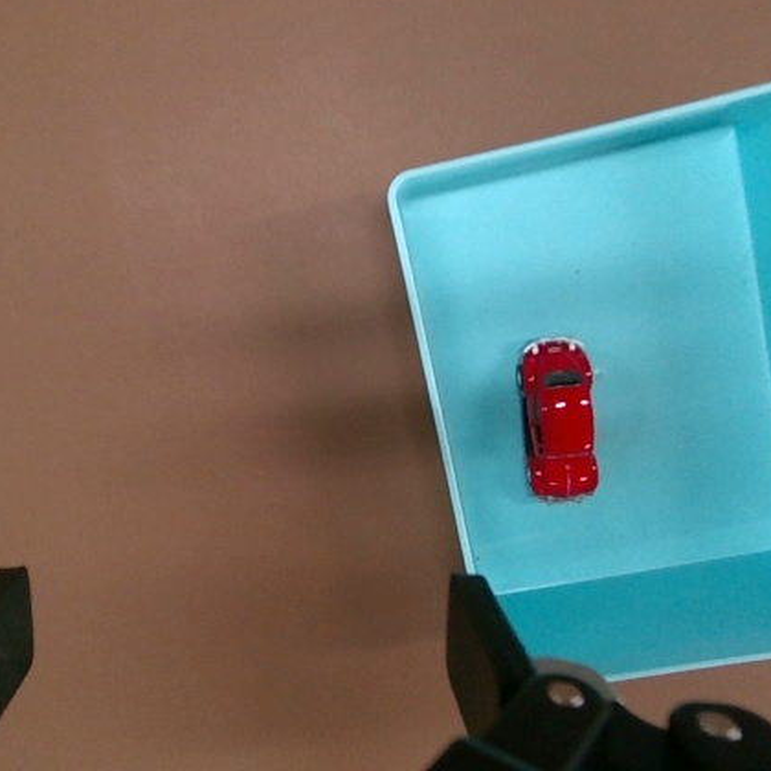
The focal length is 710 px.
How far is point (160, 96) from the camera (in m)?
0.490
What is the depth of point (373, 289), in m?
0.496
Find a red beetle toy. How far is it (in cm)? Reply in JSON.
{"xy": [557, 419], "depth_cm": 45.9}
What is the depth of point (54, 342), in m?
0.525
